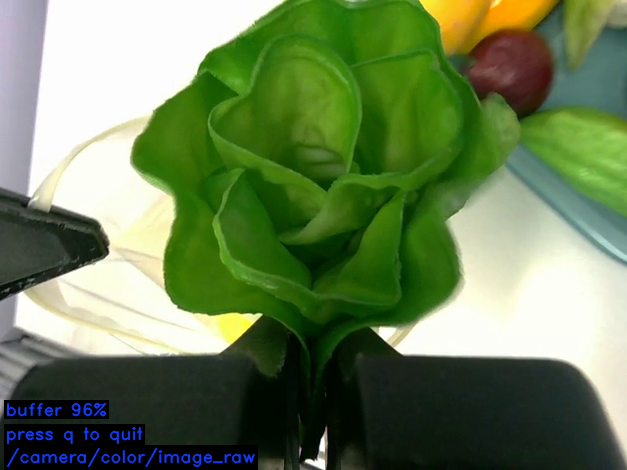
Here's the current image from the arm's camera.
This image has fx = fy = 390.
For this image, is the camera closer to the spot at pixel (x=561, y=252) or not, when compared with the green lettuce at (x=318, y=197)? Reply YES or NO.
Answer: NO
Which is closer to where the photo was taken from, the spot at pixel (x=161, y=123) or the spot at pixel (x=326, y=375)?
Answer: the spot at pixel (x=326, y=375)
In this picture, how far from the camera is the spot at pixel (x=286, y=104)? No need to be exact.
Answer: roughly 4 inches
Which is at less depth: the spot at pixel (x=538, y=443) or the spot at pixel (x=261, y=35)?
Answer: the spot at pixel (x=538, y=443)
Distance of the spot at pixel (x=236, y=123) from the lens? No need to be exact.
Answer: roughly 4 inches
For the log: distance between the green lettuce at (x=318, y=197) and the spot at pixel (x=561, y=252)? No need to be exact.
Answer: roughly 10 inches
